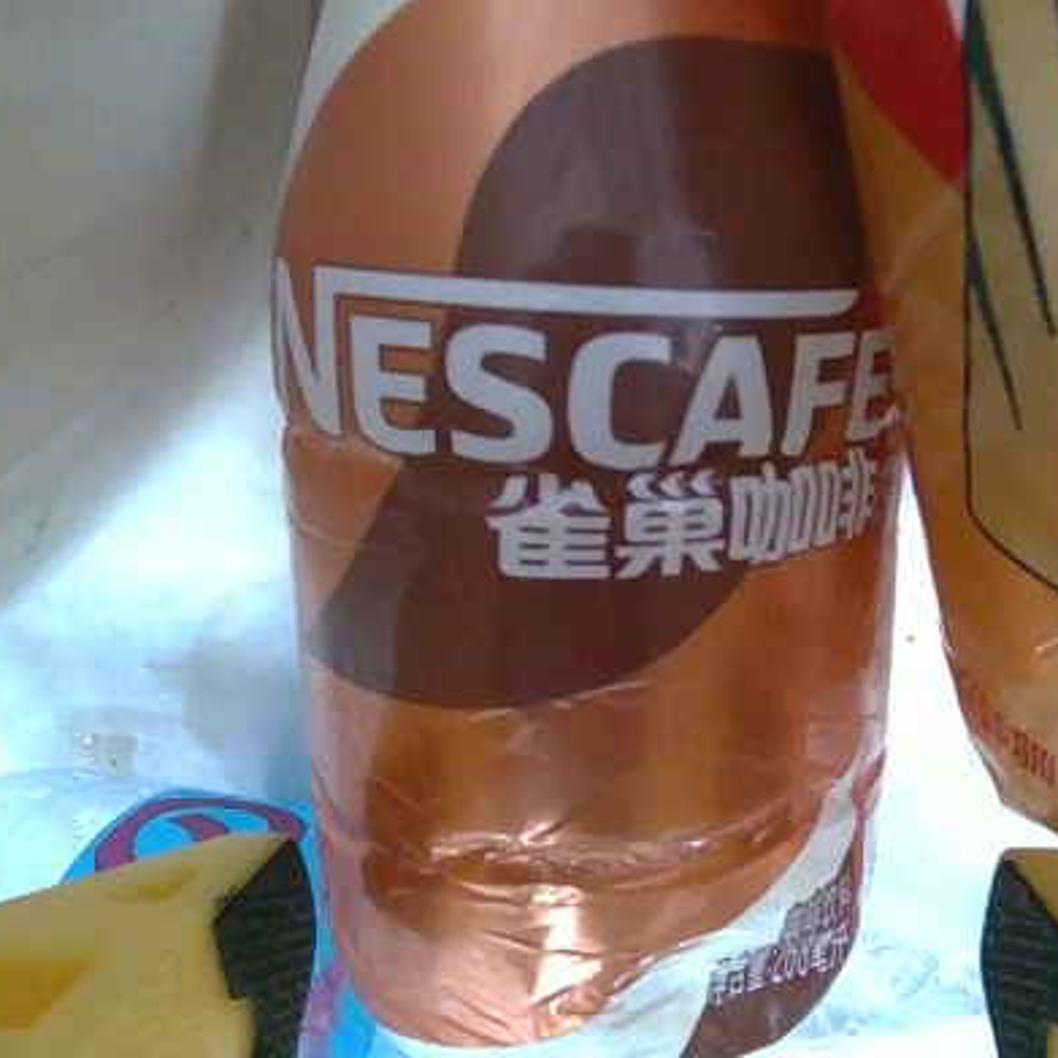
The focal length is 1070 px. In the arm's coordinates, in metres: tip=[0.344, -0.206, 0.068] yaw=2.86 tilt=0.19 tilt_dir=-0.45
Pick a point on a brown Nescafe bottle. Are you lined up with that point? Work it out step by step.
Brown Nescafe bottle: pixel (593, 461)
Spot straight below the gripper: (648, 892)
Error right in the image ≈ -0.005 m
Error up in the image ≈ 0.041 m
Image right, in the arm's axes = (cos(yaw), sin(yaw)) = (cos(2.86), sin(2.86)) = (-0.961, 0.278)
Image up, in the arm's axes = (-sin(yaw), cos(yaw)) = (-0.278, -0.961)
Move = error right × image right + error up × image up = -0.005 × (-0.961, 0.278) + 0.041 × (-0.278, -0.961) = (-0.007, -0.041) m
Target = tip + move = (0.344, -0.206) + (-0.007, -0.041) = (0.337, -0.247) m
Length of the move = √((-0.007)² + (-0.041)²) = 0.042 m
Lined up (within 0.02 m)? 0.042 ≥ 0.02, so no
